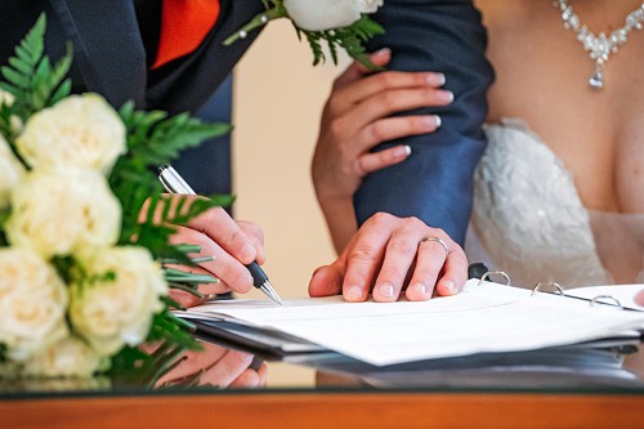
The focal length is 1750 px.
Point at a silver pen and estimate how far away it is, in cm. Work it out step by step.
Position in the image: (186, 188)
Edge pixels: (160, 166), (282, 304)
Size in pixels = sqrt((282 - 160)^2 + (304 - 166)^2) = 184 px
True size ≈ 11.5 cm
Depth = focal length * true size / size in pixels = 1750 * 11.5 / 184 = 109.4 cm
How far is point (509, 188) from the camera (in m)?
1.411
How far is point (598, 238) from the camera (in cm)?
138.2
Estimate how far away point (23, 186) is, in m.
0.735
